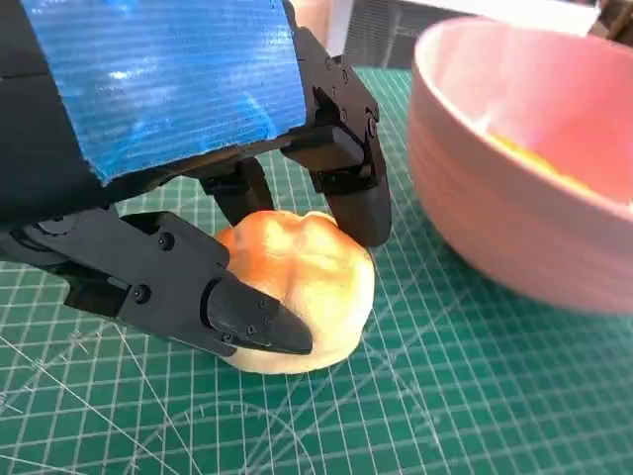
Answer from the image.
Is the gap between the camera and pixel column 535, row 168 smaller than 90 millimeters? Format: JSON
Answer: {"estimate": false}
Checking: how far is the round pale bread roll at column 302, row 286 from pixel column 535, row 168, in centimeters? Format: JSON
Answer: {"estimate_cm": 9}
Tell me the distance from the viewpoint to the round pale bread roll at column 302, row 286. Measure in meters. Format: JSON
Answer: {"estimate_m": 0.13}
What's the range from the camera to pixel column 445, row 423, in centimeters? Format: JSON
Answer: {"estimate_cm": 16}
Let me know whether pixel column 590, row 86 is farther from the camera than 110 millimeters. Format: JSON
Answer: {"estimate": true}
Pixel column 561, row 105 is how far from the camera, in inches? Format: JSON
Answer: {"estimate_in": 10}
